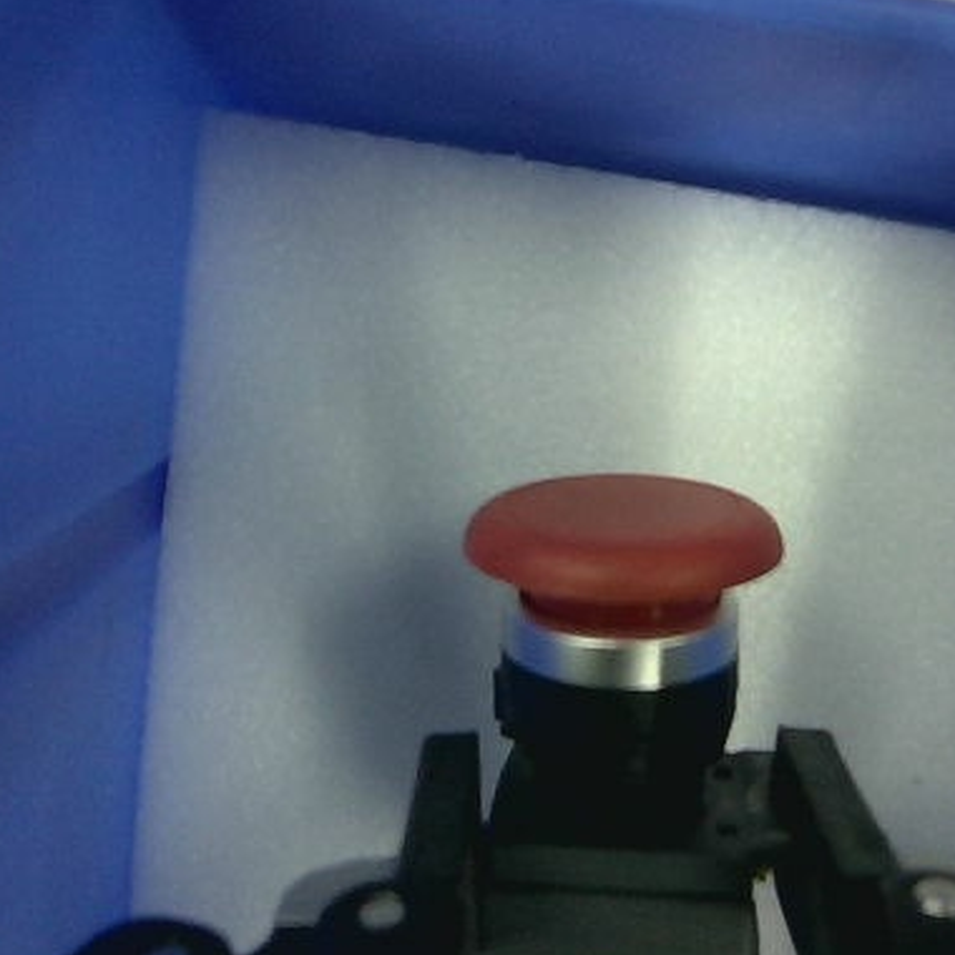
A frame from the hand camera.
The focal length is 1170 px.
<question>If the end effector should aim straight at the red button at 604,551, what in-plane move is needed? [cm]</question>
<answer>left by 0.4, up by 4.1</answer>
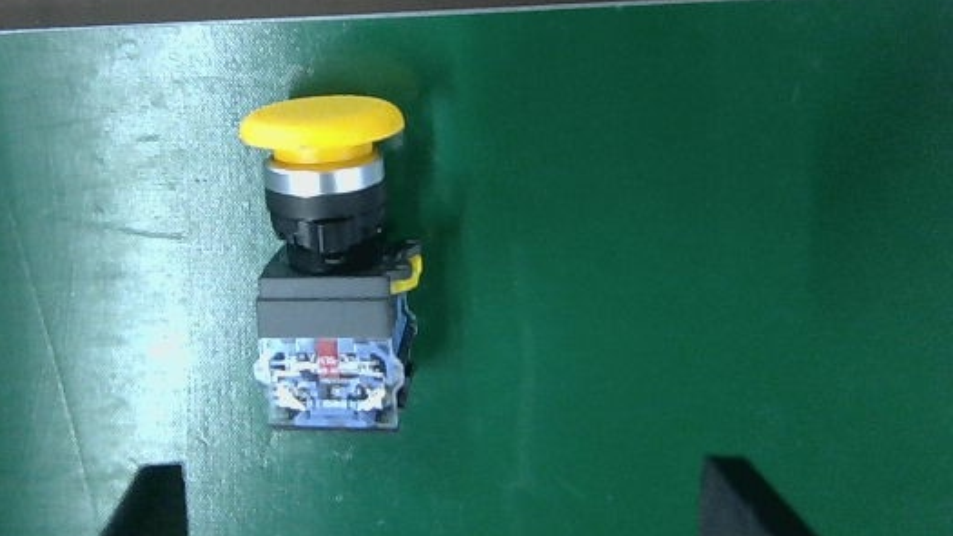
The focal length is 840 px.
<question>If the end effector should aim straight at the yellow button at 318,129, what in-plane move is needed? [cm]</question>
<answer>left by 2.5, up by 6.5</answer>
